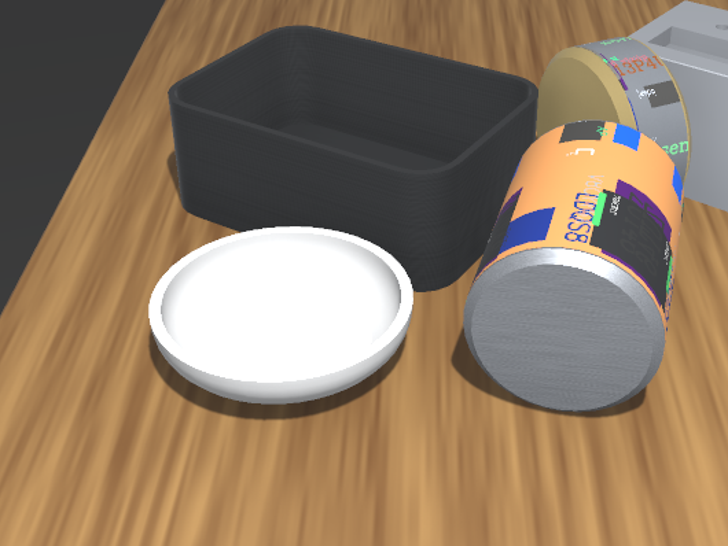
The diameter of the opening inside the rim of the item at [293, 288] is 9.6cm.
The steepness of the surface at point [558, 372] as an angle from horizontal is 90 deg.
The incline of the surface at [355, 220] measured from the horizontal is 90 deg.
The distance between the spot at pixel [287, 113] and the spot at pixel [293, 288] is 16.2cm.
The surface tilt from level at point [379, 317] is 39 deg.
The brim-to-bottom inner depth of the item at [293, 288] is 2.0cm.
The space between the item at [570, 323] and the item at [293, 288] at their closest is 2.4cm.
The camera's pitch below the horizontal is 35 deg.
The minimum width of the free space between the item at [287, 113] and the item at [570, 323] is 1.0cm.
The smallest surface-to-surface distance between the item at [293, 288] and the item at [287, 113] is 0.9cm.
